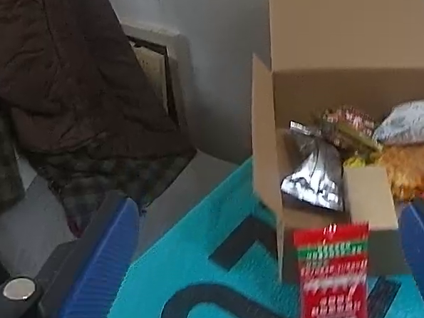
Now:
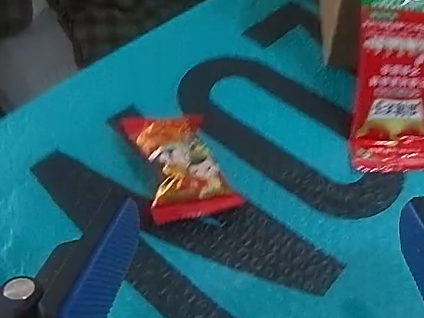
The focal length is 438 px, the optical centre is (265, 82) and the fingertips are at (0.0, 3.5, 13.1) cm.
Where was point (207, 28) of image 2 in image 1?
[179, 256]
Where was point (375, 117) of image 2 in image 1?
out of view
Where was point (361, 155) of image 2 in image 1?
out of view
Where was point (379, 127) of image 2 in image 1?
out of view
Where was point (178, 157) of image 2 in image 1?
out of view
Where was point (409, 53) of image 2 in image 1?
[342, 286]
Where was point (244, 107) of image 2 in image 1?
out of view
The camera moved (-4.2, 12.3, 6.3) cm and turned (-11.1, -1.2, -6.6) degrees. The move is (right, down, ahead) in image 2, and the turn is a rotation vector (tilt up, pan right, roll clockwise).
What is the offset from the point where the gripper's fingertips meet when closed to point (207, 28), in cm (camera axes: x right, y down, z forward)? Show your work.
Same point in image 1: (179, 256)
Lens distortion: too large to triangulate
Estimated depth ≈ 35.7 cm
Right of the camera = (x − centre x) × depth / focal length = (207 − 265) × 35.7 / 438 = -4.7 cm
Down from the camera = (y − centre y) × depth / focal length = (28 − 82) × 35.7 / 438 = -4.4 cm
Offset = (right, down, depth) − fingertips = (-4.7, -4.4, 35.7) − (0.0, 3.5, 13.1) = (-4.7, -7.9, 22.6) cm
Would the fingertips close on that exact spot? no
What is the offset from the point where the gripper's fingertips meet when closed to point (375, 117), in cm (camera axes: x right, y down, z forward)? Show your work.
Same point in image 1: out of view, so can't triangulate
Estimated depth ≈ 28.1 cm
Right of the camera ≈ 7.2 cm
Down from the camera ≈ 2.3 cm
Offset = (right, down, depth) − fingertips = (7.2, 2.3, 28.1) − (0.0, 3.5, 13.1) = (7.2, -1.2, 15.0) cm
Would the fingertips close on that exact spot? no
